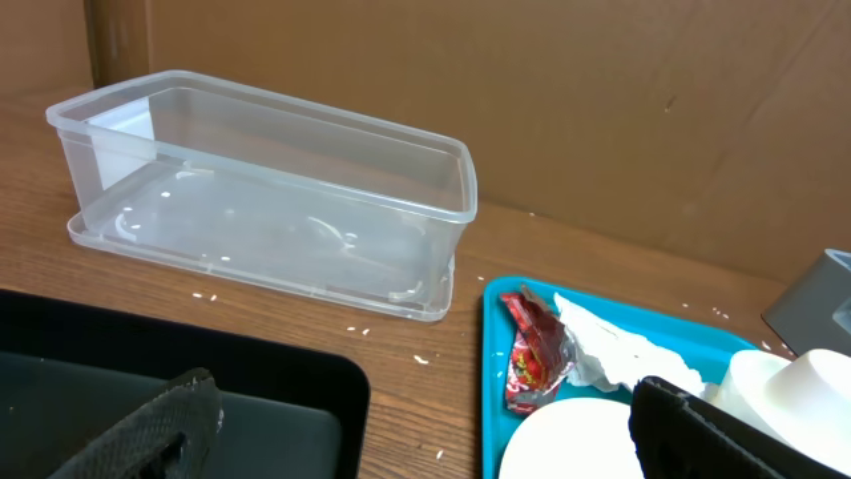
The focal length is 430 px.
Fingertips to the wrapper seen at (535, 353), what's the distance? Use a full sentence.
Answer: Right now, the wrapper seen at (535, 353) is 11 inches from the gripper tips.
